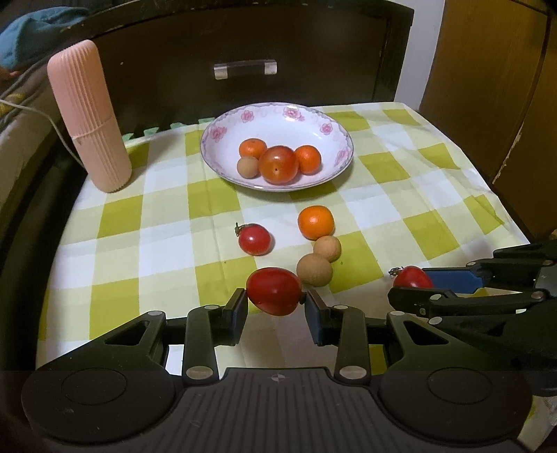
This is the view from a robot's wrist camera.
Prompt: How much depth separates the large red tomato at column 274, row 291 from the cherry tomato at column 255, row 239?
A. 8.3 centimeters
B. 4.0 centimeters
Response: A

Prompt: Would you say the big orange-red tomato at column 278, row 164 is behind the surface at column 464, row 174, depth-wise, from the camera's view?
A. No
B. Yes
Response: A

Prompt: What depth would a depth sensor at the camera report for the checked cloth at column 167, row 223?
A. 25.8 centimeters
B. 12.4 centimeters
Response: A

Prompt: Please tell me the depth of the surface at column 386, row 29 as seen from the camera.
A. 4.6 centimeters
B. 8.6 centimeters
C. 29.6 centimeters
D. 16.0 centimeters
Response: C

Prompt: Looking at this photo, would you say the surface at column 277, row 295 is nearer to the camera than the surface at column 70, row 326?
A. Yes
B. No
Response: A

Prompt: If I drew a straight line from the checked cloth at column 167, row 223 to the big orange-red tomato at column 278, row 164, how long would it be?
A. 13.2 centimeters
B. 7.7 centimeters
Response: A

